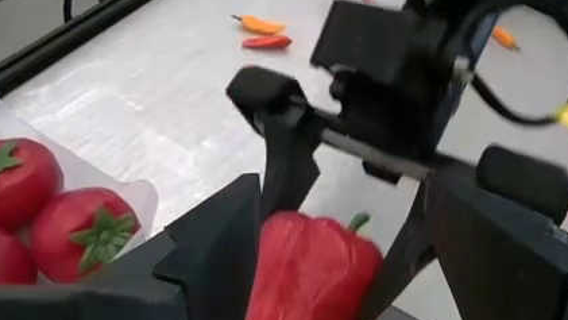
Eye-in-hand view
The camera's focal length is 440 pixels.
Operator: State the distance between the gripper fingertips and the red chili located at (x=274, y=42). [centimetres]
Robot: 43.1 centimetres, roughly.
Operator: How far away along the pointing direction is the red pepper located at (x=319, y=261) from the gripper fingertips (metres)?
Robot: The red pepper located at (x=319, y=261) is 0.066 metres ahead.
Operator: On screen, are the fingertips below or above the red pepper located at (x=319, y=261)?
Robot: The fingertips appear above the red pepper located at (x=319, y=261) in the image.
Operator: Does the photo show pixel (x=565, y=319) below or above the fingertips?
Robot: In the photo, pixel (x=565, y=319) is below the fingertips.
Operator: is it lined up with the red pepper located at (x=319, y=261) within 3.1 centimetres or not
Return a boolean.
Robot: false
